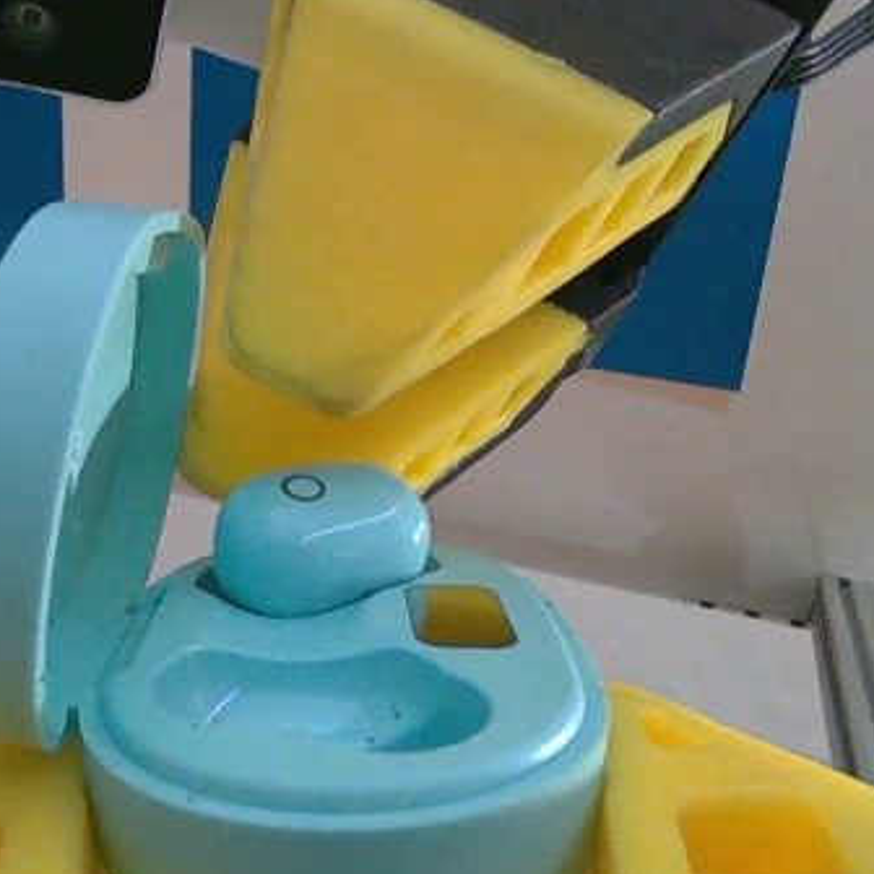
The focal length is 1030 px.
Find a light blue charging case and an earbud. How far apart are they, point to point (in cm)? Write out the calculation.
Light blue charging case: pixel (347, 797), depth ≈ 6.4 cm
Earbud: pixel (318, 537), depth ≈ 8.7 cm
Gap across the image ≈ 1.2 cm
Depth gap = 8.7 - 6.4 = 2.3 cm
Total distance = √(gap across the image² + depth gap²) = √(1.2² + 2.3²) = 2.6 cm
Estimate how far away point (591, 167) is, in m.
0.09
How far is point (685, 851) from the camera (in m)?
0.07
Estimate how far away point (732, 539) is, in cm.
73.3
